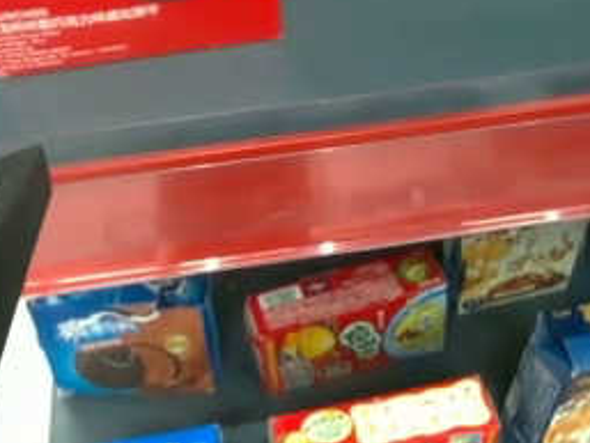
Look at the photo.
In this picture, how far from the camera is the point at (136, 86) in cm? Format: JSON
=> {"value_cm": 22.0}
What distance separates the point at (425, 228) from the camera in cm? Format: JSON
=> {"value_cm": 22.4}
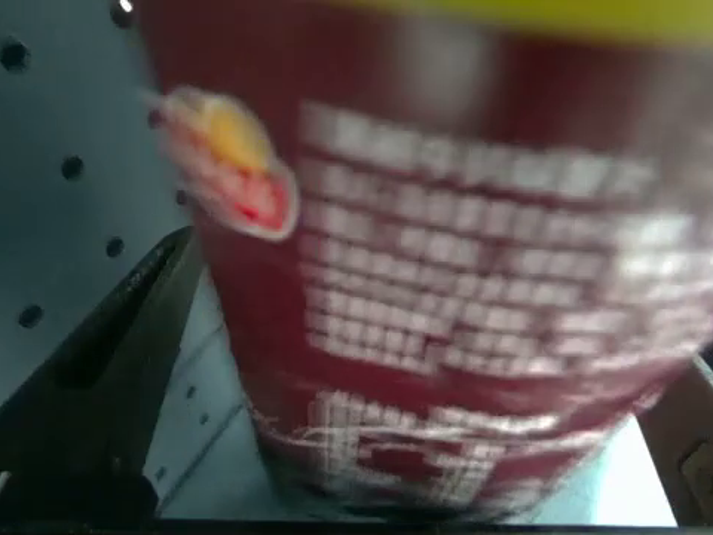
In this picture, how far from the camera is the point at (9, 314) in cm? Format: JSON
=> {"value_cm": 9.8}
What distance separates the point at (64, 416) from the camera in cm? Format: JSON
=> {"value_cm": 7.2}
